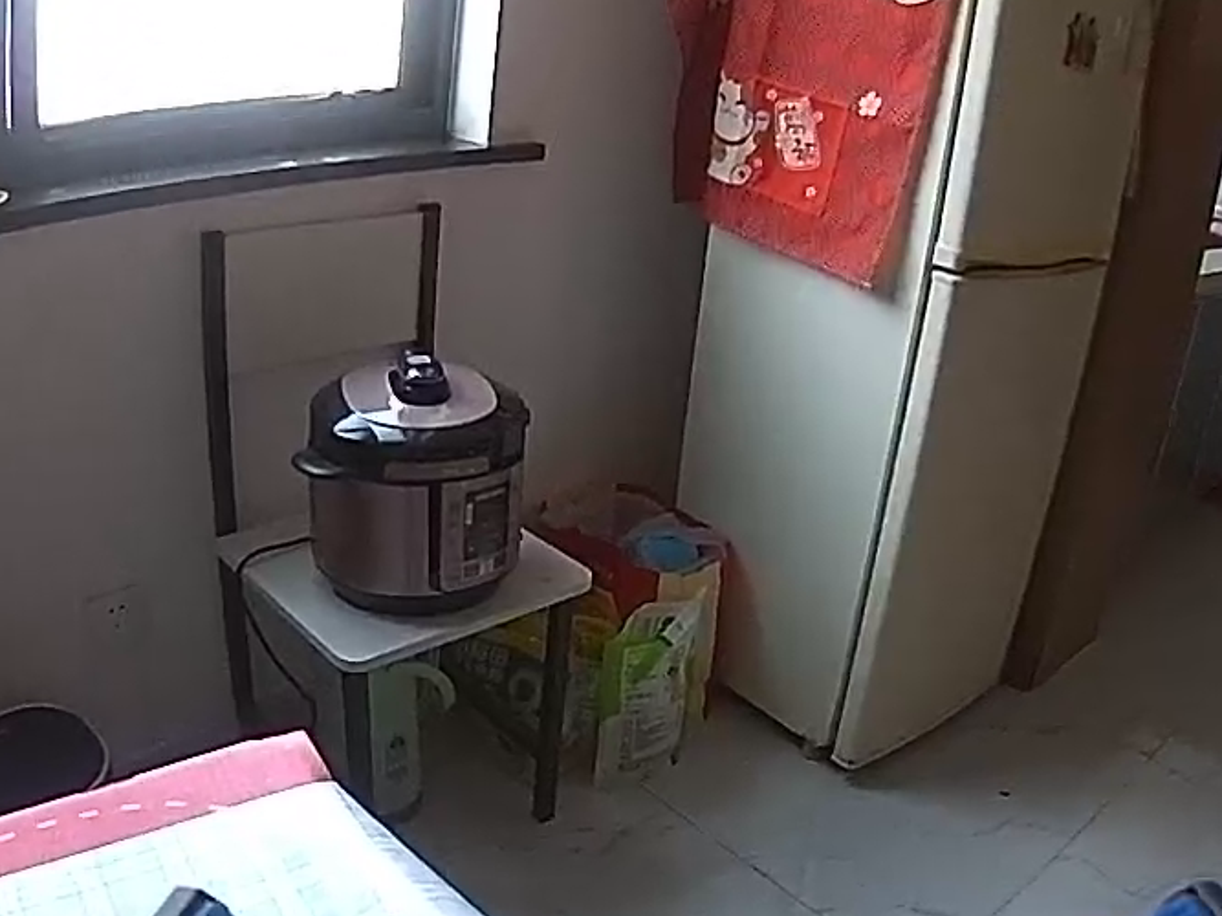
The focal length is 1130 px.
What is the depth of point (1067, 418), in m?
1.871
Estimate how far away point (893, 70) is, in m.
1.415
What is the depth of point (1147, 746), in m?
2.068
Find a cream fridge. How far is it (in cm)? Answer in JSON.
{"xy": [878, 440], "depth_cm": 162.8}
